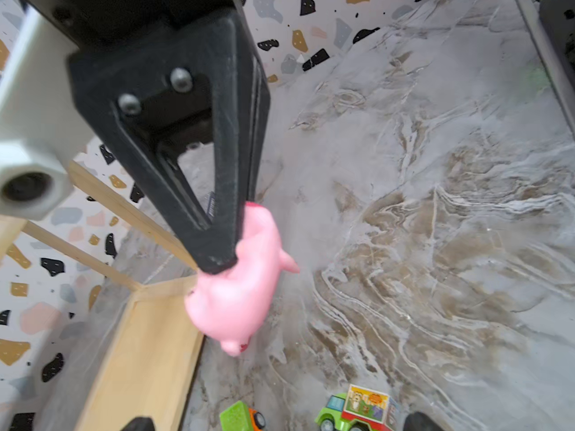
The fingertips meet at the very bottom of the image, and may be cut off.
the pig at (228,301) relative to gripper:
1.6 cm left, then 3.3 cm up, then 1.9 cm forward
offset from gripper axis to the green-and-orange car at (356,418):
5.2 cm right, then 9.2 cm down
